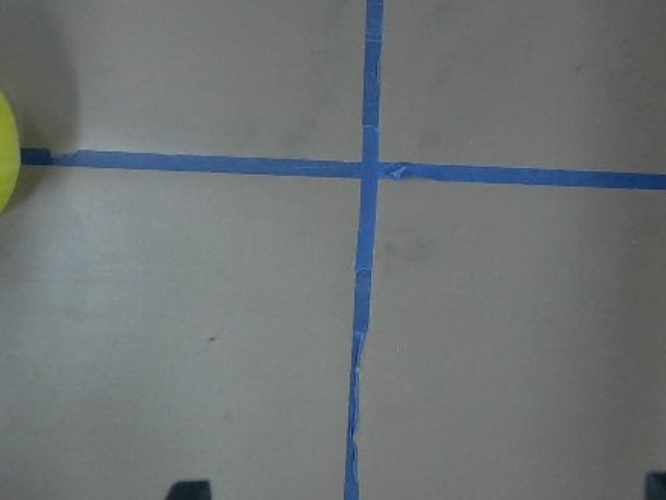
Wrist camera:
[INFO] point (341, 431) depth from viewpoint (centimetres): 46.6
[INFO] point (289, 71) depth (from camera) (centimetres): 42.3
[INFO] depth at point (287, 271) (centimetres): 44.6
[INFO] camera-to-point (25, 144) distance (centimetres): 43.3
